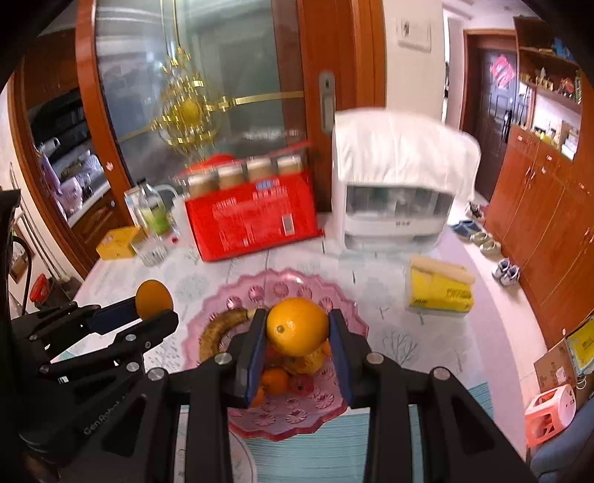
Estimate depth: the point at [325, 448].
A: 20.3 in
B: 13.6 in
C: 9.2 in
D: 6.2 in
C
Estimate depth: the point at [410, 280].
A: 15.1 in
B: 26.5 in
A
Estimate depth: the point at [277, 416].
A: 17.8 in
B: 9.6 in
B
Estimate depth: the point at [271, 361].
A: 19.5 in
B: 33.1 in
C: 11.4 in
C
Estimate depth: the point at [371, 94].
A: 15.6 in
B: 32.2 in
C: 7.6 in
A
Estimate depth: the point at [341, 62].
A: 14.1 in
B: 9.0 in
A
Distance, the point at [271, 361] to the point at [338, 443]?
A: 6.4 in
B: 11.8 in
A
